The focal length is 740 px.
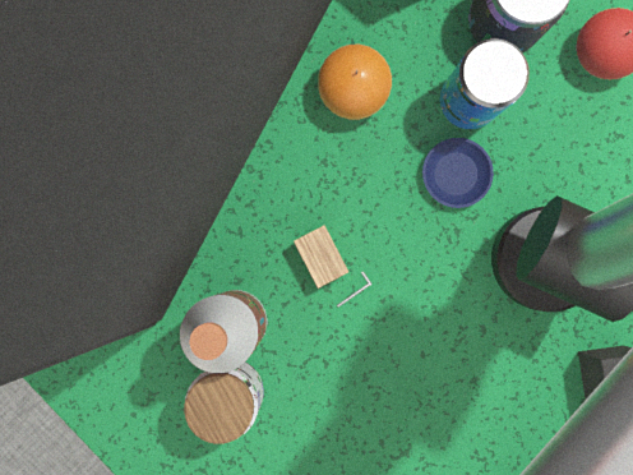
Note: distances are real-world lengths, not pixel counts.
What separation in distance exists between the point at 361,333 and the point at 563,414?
23.4 centimetres

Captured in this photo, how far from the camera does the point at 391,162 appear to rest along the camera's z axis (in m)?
0.818

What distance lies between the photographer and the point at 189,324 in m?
0.653

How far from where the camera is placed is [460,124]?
2.629ft

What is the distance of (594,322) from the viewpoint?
0.812 m

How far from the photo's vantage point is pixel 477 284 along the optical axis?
0.813 m

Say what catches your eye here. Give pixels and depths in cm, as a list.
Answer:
- jar (223,404): 71.0 cm
- can (484,83): 69.8 cm

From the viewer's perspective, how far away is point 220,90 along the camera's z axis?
54.1 centimetres

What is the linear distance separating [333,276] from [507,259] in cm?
18.2

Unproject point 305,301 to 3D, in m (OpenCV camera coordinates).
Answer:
(-0.012, 0.071, 0.813)

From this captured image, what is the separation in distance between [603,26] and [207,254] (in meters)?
0.479

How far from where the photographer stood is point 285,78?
2.583ft

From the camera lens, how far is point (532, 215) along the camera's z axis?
0.781 metres

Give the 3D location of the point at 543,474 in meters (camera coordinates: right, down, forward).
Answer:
(0.103, 0.107, 0.339)
